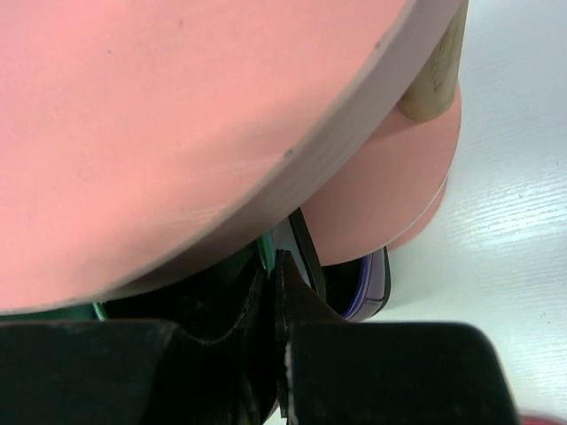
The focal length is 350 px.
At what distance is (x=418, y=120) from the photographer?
0.628 feet

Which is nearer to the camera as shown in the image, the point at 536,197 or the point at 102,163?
the point at 102,163

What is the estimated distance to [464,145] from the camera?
36.2cm

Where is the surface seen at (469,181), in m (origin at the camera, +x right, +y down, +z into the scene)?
(0.189, -0.035, 0.356)

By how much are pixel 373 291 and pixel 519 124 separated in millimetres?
231

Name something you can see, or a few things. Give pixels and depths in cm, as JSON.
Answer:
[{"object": "wooden post", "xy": [434, 80], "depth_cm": 14.3}, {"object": "top board", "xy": [178, 116], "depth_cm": 4.7}]

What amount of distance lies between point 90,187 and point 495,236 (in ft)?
1.23

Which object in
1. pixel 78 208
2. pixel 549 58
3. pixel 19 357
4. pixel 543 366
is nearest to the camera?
pixel 19 357

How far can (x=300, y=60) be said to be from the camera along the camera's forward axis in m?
0.04

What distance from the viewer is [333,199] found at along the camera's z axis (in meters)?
0.21

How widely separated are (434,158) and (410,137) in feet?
0.06

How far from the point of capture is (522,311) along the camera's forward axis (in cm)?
32.6

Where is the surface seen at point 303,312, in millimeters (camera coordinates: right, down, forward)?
(4, 23, 83)

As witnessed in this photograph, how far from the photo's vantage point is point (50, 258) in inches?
2.15

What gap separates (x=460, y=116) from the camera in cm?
18.4

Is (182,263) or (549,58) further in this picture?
(549,58)

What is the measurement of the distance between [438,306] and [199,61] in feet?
1.21

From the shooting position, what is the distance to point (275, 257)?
133mm
